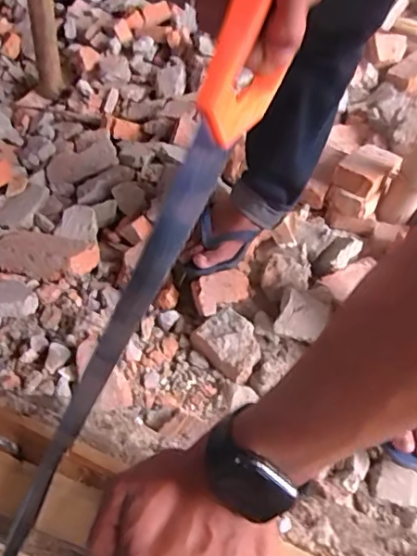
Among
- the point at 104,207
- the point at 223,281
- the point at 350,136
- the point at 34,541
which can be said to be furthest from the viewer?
the point at 350,136

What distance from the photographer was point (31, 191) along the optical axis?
100.3 cm

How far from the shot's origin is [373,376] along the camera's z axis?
0.817 feet

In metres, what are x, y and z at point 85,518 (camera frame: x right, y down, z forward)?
(-0.082, 0.159, 0.348)

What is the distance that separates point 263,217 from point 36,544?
0.628 meters

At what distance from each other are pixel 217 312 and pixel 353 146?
0.564 meters

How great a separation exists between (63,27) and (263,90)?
1242 millimetres

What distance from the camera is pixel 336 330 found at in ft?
0.910

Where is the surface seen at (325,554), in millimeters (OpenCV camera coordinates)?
(80, 189, 364)

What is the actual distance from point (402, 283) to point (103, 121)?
43.22 inches

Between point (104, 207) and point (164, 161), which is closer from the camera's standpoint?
point (104, 207)

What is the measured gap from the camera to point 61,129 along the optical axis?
120.3cm

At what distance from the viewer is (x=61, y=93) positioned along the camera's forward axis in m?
1.334

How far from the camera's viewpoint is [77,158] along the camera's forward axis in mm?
1102

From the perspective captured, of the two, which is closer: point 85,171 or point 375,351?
point 375,351

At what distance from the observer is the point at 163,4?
1.461 meters

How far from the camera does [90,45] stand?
4.655 ft

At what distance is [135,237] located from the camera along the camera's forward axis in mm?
904

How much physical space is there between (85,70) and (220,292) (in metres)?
0.818

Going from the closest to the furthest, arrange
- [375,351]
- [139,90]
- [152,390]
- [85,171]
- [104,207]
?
[375,351]
[152,390]
[104,207]
[85,171]
[139,90]

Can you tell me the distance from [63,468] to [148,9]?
1397 millimetres

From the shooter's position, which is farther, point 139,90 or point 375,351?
point 139,90

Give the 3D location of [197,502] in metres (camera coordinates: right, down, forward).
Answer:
(-0.006, 0.133, 0.313)
